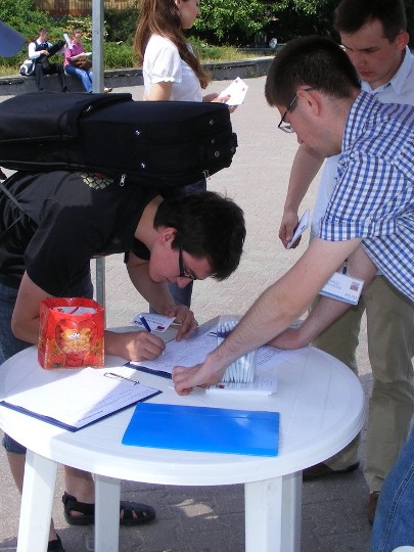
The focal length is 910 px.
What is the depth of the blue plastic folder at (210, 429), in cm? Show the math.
Opposite edges: (129, 423), (279, 435)
True span ~ 34.3 cm
Apparent span = sqrt((279 - 129)**2 + (435 - 423)**2) = 150 px
Distance = focal length * true span / apparent span = 910 * 34.3 / 150 = 208.1 cm
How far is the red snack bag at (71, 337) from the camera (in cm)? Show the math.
Opposite edges: (71, 297), (71, 368)
True span ~ 19.2 cm
Apparent span = 368 - 297 = 71 px
Distance = focal length * true span / apparent span = 910 * 19.2 / 71 = 246.1 cm
